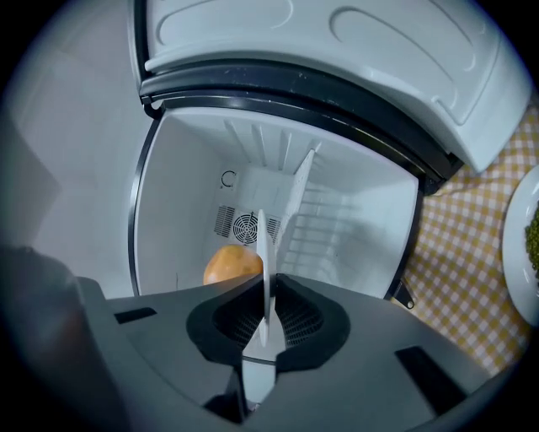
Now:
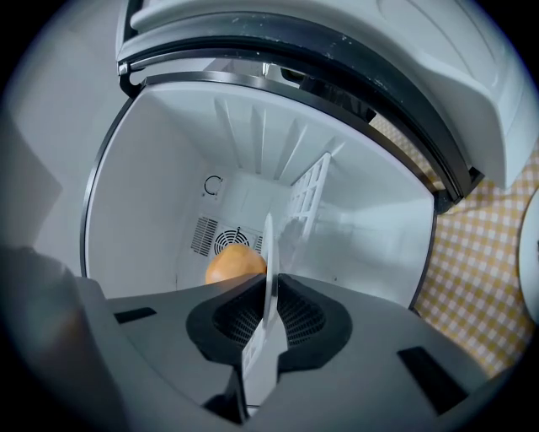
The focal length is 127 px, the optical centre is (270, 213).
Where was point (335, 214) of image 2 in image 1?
[334, 197]
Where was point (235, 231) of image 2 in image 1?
[249, 215]
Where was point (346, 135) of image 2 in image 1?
[322, 137]
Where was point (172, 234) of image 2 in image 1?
[198, 221]
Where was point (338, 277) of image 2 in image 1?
[339, 252]
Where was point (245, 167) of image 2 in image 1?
[253, 162]
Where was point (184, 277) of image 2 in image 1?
[210, 256]
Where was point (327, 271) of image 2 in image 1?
[329, 248]
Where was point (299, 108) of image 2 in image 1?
[283, 123]
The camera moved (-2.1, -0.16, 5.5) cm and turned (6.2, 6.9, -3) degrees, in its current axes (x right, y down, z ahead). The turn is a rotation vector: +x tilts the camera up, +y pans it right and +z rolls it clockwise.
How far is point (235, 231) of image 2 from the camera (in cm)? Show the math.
Same point in image 1: (249, 215)
Lens distortion: small
Without the rotation = (249, 215) rotated by (-6.2, -6.9, 3) degrees = (232, 228)
Disparity in x = 232 - 235 = -3 px, too small to triangulate
Estimated depth ~ 28.0 cm
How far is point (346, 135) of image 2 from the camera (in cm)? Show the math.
Same point in image 1: (322, 137)
Lens distortion: too large to triangulate
Estimated depth ~ 9.7 cm
